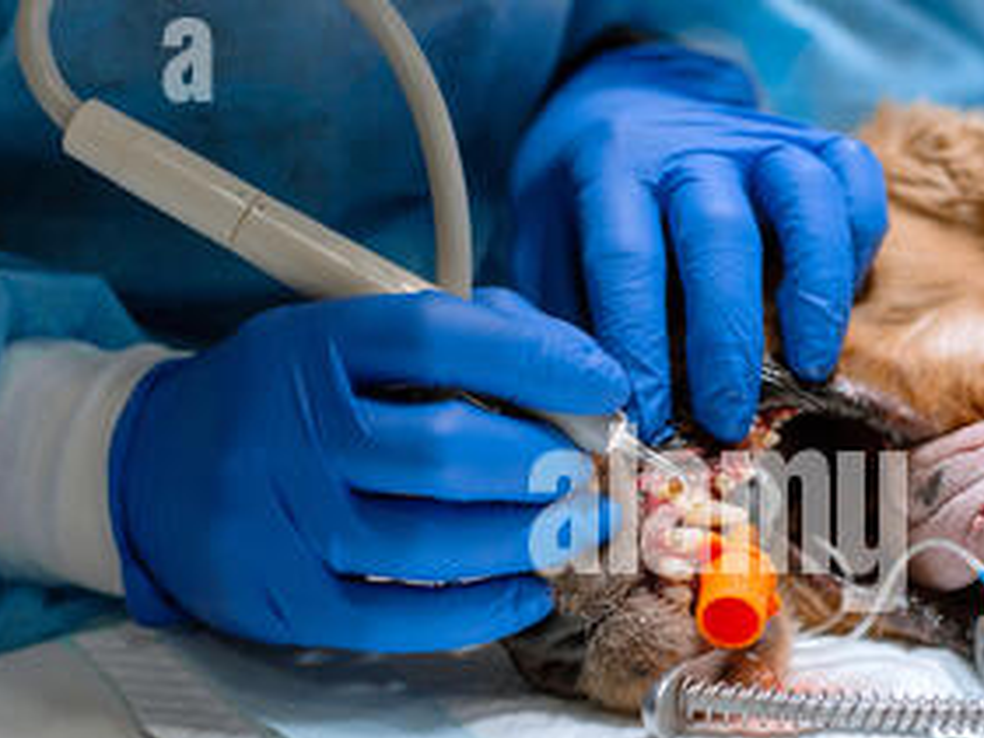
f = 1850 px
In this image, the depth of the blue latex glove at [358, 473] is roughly 47.0 centimetres.
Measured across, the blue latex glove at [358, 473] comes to 9.0 centimetres.
